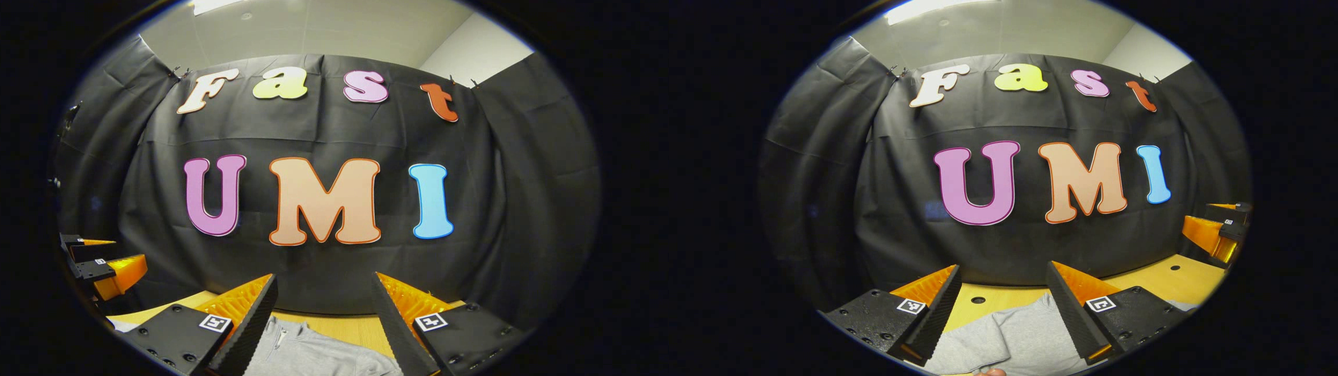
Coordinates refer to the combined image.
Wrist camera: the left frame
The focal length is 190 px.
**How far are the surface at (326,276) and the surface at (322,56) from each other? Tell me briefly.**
Best guess: 120.6 centimeters.

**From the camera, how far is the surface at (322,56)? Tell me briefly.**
The depth is 80.2 centimeters.

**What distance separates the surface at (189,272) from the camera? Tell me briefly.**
About 47.1 centimeters.

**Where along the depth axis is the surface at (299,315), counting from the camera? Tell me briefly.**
Somewhere near 53.0 centimeters.

